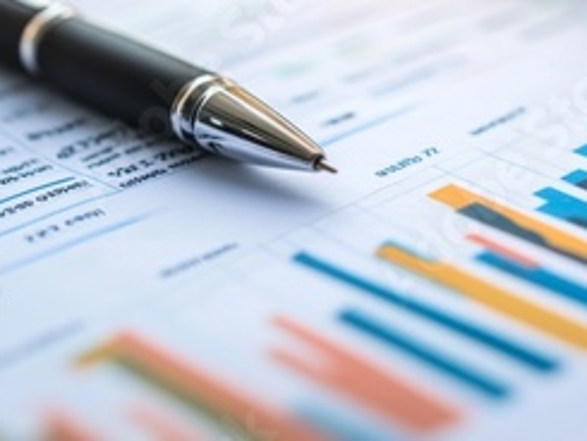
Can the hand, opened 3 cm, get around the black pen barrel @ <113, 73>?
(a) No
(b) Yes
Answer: (b) Yes
